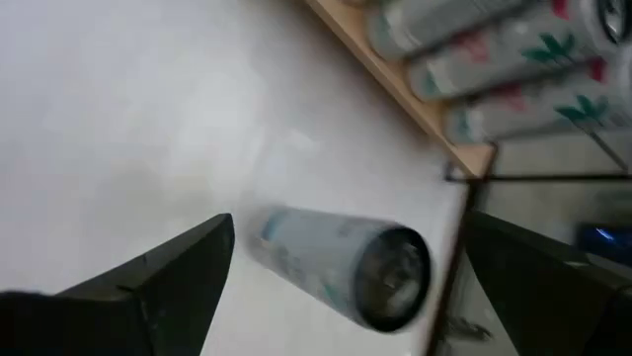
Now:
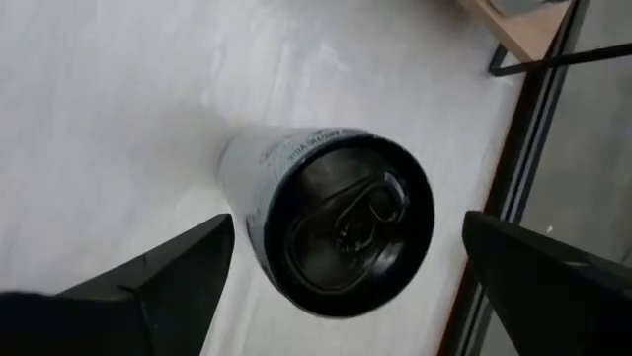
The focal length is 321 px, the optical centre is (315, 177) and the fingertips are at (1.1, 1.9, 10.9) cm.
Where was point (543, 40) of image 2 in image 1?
[478, 164]
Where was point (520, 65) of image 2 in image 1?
[465, 178]
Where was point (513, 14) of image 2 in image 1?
[459, 143]
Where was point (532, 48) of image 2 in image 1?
[472, 167]
